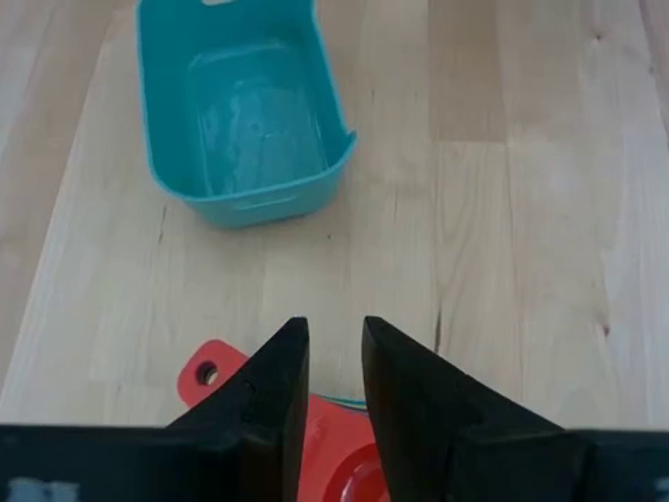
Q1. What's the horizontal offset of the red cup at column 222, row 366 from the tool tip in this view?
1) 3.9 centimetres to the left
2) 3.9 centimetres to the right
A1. 1

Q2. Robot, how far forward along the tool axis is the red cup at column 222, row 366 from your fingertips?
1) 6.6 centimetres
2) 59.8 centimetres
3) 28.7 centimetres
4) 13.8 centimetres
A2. 1

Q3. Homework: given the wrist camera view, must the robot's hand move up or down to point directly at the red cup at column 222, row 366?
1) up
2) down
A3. 2

